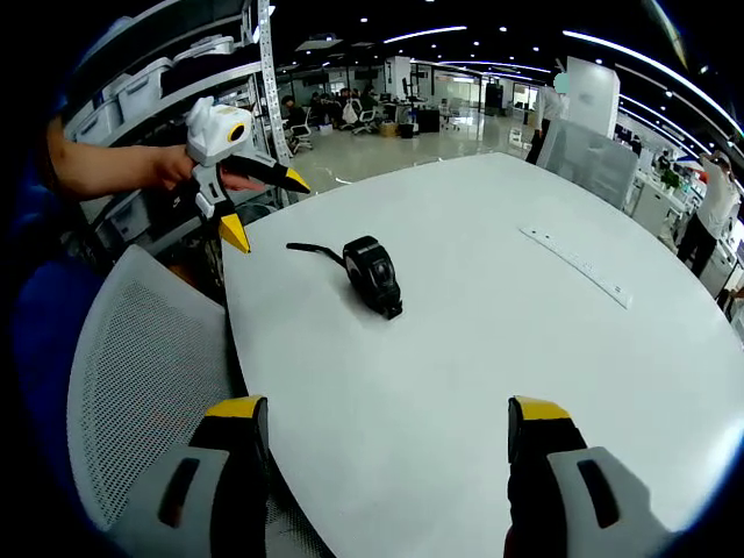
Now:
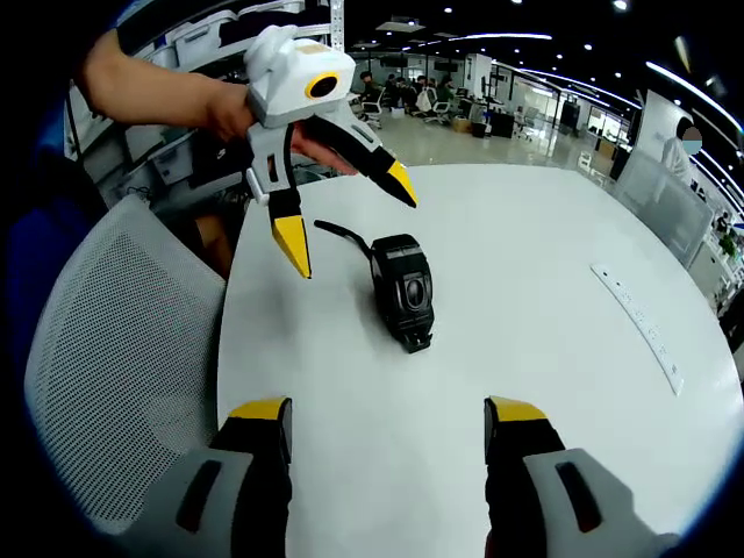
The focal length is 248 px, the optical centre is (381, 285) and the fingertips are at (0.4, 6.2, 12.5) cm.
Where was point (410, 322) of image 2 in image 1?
[384, 295]
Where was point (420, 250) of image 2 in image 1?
[379, 244]
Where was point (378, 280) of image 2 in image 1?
[353, 274]
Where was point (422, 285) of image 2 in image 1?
[387, 266]
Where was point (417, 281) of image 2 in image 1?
[383, 264]
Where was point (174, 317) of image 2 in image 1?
[191, 342]
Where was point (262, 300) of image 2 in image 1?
[259, 312]
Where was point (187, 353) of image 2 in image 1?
[210, 368]
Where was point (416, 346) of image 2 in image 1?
[392, 313]
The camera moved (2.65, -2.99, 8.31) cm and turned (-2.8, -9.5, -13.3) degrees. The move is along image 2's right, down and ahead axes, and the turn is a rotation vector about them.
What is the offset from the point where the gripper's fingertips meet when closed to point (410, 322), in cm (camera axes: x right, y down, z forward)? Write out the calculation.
Same point in image 1: (384, 295)
Lens distortion: small
Without the rotation = (384, 295) rotated by (2.8, 9.5, 13.3) degrees = (424, 288)
Parallax in y = 288 − 322 = -34 px
Pixels from centre = 288 − 285 = 3 px
Depth = (focal length × move down − pixels from centre × move ahead) / parallax = (248 × (-2.99) − 3 × 8.31) / (-34) = (-741.52 − 24.93) / (-34) = -766.45 / (-34) = 22.5 cm
Right of the camera ≈ 2.8 cm
Down from the camera ≈ 3.5 cm
Offset = (right, down, depth) − fingertips = (2.8, 3.5, 22.5) − (0.4, 6.2, 12.5) = (2.4, -2.7, 10.0) cm
Between the fingers? no
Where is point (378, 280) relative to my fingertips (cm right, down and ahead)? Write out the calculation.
Same point in image 1: (353, 274)
Lens distortion: small
Without the rotation = (353, 274) rotated by (2.8, 9.5, 13.3) degrees = (399, 261)
Parallax in x = 399 − 378 = 21 px
Pixels from centre = 399 − 381 = 18 px
Depth = (focal length × move right − pixels from centre × move ahead) / parallax = (248 × 2.65 − 18 × 8.31) / 21 = (657.2 − 149.58) / 21 = 507.62 / 21 = 24.2 cm
Right of the camera = (x − centre x) × depth / focal length = (378 − 381) × 24.2 / 248 = -0.3 cm
Down from the camera = (y − centre y) × depth / focal length = (280 − 285) × 24.2 / 248 = -0.5 cm
Offset = (right, down, depth) − fingertips = (-0.3, -0.5, 24.2) − (0.4, 6.2, 12.5) = (-0.7, -6.7, 11.7) cm
Between the fingers? no
